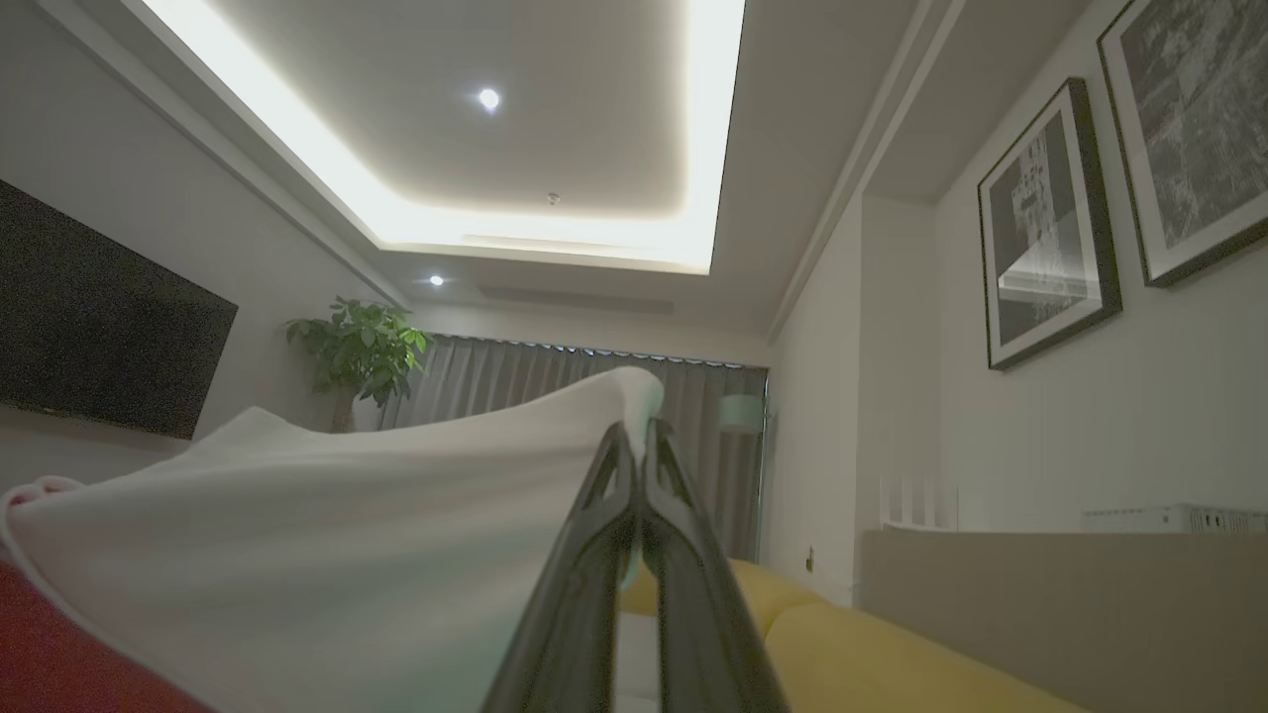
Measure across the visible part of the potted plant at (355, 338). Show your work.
Physical size ≈ 71.3 cm
Endpoints: (336, 299), (387, 401)
Apparent size = √((387 − 336)² + (401 − 299)²) = 114 px
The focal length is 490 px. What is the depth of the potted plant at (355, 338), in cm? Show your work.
Depth = focal length × physical size / apparent size = 490 × 71.3 / 114 = 306.5 cm
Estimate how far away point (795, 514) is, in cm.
232.2
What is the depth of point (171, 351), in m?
2.099
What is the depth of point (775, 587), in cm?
150.7
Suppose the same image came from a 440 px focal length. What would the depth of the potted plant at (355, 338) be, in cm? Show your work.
Depth = focal length × physical size / apparent size = 440 × 71.3 / 114 = 275.2 cm
